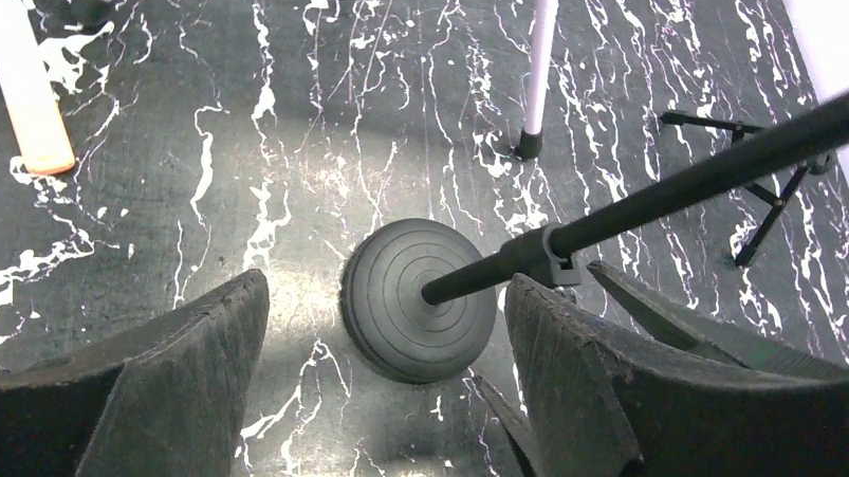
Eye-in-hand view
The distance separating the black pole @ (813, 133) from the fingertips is 4.6 in.
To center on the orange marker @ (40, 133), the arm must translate left.
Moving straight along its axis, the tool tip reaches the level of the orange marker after 4.9 in.
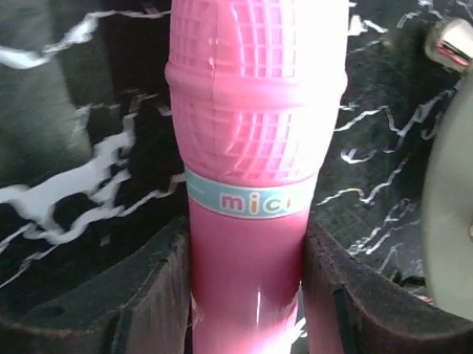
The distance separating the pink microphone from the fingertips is 2.6 in.
